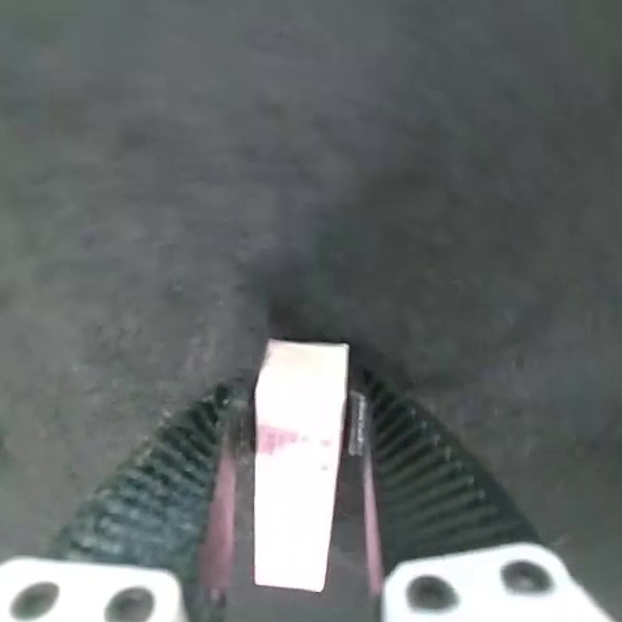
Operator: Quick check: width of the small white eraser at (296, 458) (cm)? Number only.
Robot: 1.7
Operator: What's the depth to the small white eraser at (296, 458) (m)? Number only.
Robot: 0.117
